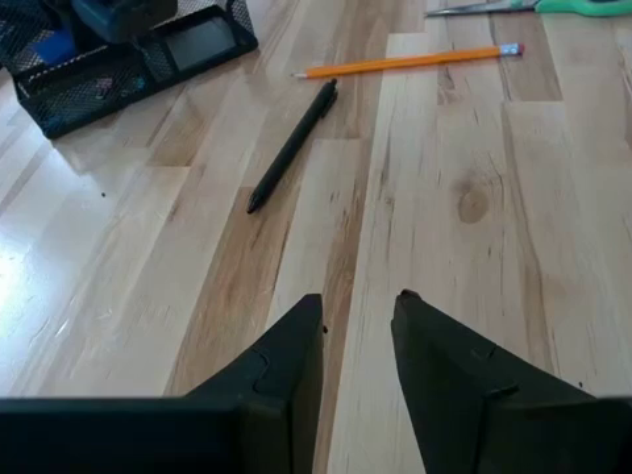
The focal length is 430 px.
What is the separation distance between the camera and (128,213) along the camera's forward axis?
291 mm

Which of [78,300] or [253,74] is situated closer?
[78,300]

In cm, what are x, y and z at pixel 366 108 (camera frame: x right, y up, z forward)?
(3.8, 9.7, 32.1)

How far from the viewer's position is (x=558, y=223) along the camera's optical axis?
0.23 meters

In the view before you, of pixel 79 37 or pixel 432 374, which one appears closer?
pixel 432 374

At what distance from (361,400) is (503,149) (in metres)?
0.18

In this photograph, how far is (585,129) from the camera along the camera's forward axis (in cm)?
27.4

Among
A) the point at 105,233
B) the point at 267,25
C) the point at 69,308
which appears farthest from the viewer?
the point at 267,25

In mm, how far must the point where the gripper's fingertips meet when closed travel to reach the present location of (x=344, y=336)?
109

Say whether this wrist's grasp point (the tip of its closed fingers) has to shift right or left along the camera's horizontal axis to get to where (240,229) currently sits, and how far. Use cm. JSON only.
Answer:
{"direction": "left", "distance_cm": 6.0}

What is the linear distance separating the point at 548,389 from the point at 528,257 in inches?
7.23

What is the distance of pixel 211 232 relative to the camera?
0.27 meters

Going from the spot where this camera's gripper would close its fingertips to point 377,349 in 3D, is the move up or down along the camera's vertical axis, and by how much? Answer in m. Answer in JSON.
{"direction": "down", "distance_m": 0.035}

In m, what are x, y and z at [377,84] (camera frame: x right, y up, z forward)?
(0.048, 0.120, 0.336)

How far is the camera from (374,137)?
0.30 meters

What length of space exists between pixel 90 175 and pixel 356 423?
0.26 metres

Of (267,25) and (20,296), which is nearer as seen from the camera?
(20,296)

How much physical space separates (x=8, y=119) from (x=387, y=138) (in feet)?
1.12

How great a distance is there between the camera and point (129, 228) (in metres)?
0.28

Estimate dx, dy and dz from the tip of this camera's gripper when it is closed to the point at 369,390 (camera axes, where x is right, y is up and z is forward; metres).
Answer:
(0.012, -0.051, 0.087)

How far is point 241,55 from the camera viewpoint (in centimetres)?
39.5

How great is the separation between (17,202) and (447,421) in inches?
13.69

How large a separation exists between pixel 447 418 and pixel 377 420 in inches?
4.96

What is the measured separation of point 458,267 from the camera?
228mm

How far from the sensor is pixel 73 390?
0.22 meters

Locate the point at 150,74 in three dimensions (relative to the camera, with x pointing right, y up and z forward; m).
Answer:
(-0.142, 0.140, 0.371)

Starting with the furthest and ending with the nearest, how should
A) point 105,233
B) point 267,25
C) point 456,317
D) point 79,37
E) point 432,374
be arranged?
point 267,25 → point 79,37 → point 105,233 → point 456,317 → point 432,374
